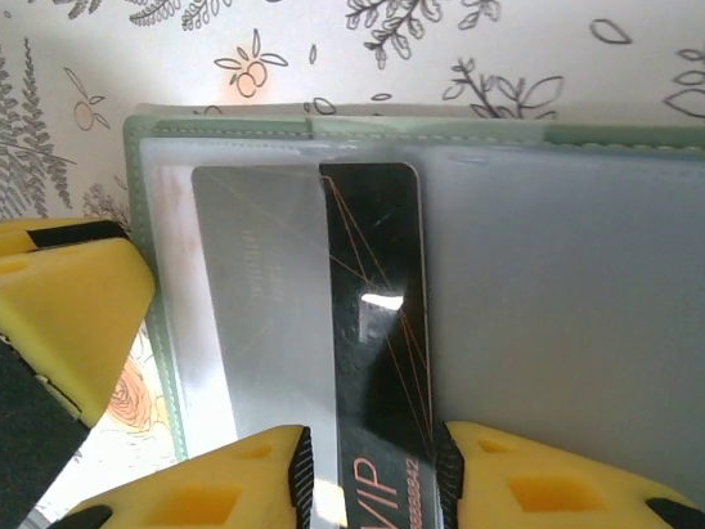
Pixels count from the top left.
| closer to camera (the surface at x=350, y=158 vs the card holder at x=211, y=126) | The surface at x=350, y=158 |
